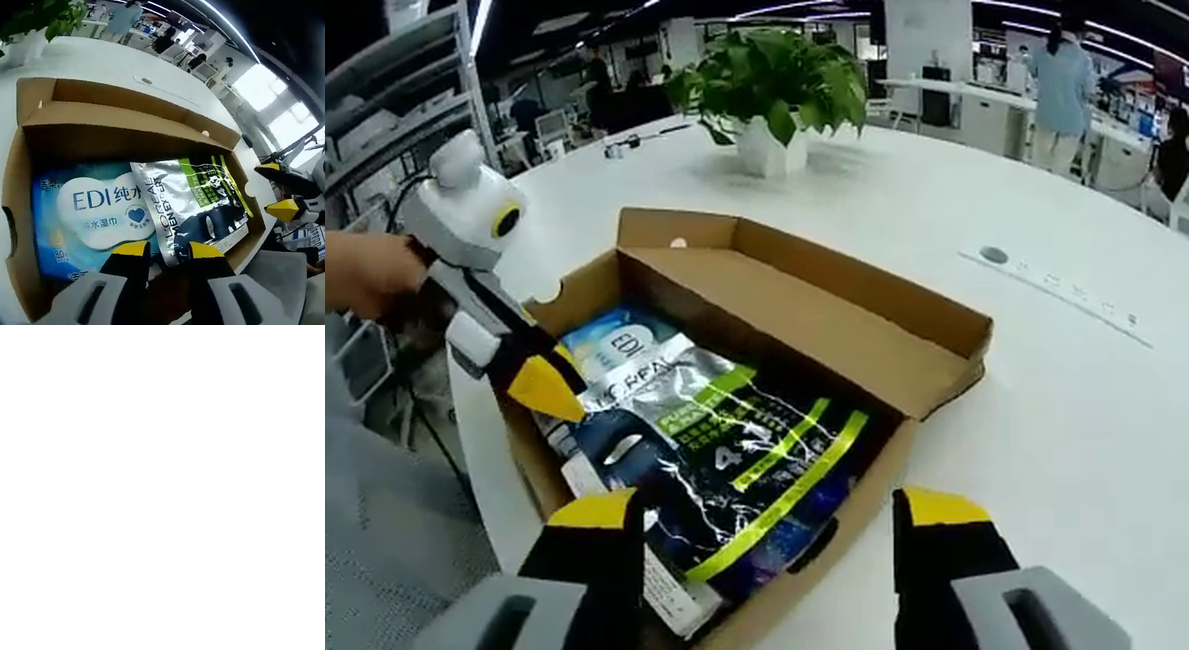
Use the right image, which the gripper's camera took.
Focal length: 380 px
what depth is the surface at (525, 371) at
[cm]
about 19.6 centimetres
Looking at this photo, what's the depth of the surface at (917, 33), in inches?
about 150.1 inches
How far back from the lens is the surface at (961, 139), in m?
about 2.541 metres
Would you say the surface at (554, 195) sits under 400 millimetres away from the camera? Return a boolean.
false
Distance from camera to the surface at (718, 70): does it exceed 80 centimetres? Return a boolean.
false
